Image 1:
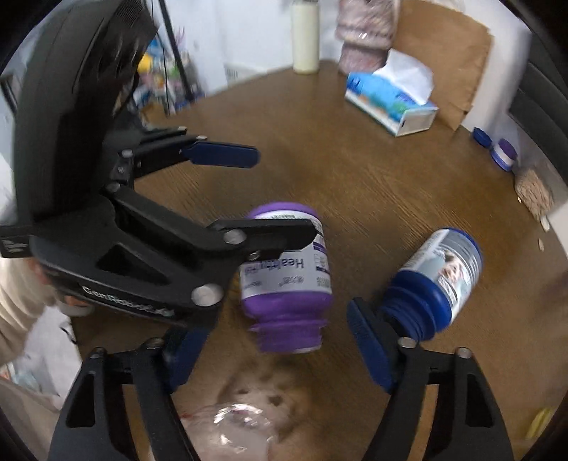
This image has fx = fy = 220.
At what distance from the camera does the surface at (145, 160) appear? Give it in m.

About 0.107 m.

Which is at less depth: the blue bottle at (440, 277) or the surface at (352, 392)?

The blue bottle at (440, 277), I think.

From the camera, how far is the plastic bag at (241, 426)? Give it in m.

The camera is 0.130 m from the plastic bag at (241, 426).

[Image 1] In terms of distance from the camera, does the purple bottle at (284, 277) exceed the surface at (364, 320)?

Yes.

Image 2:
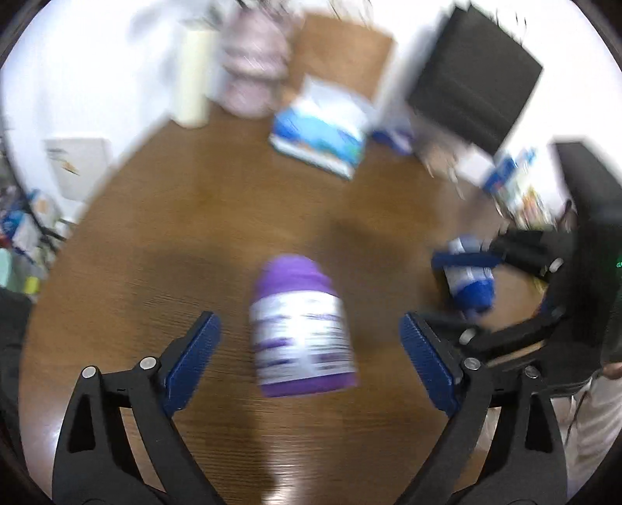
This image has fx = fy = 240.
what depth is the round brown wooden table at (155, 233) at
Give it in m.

Approximately 0.208 m.

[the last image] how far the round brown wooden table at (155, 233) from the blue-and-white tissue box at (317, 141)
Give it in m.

0.254 m or so.

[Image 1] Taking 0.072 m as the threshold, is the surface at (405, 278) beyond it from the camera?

Yes.

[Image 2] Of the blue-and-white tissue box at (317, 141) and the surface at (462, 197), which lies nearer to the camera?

The blue-and-white tissue box at (317, 141) sits closer.

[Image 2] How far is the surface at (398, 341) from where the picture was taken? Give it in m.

Depth: 0.214 m.

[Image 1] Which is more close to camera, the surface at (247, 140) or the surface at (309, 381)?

That would be the surface at (309, 381).

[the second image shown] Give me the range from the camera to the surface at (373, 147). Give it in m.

It's roughly 0.492 m from the lens.

